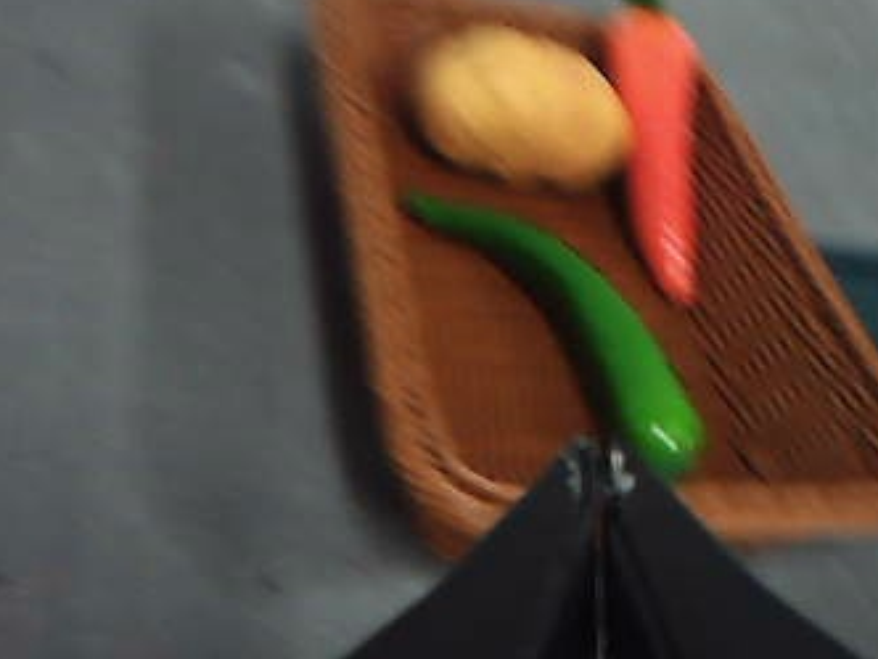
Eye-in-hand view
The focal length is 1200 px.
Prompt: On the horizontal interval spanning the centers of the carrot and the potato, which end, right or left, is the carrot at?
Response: right

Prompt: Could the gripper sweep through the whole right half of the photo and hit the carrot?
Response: yes

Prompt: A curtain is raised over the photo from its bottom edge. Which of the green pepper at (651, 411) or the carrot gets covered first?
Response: the green pepper

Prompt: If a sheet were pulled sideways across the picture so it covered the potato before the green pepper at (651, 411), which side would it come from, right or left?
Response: left

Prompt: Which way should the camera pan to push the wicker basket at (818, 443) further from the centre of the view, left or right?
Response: left

